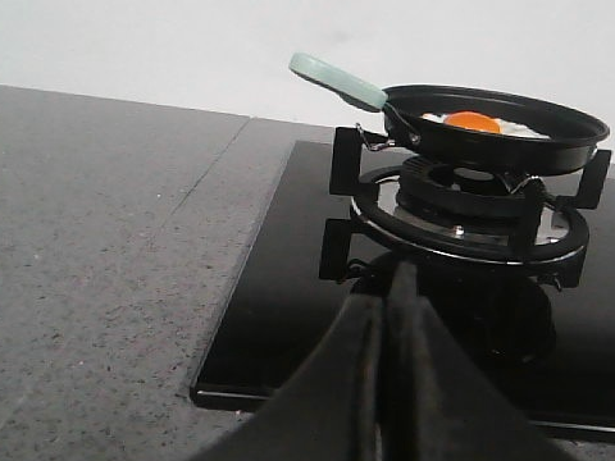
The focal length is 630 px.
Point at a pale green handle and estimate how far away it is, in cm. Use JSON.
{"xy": [356, 91], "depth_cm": 36.5}
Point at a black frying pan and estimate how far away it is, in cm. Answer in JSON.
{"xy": [415, 100], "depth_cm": 50.1}
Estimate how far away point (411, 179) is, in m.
0.445
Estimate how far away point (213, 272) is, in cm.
35.1
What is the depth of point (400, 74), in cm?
71.6
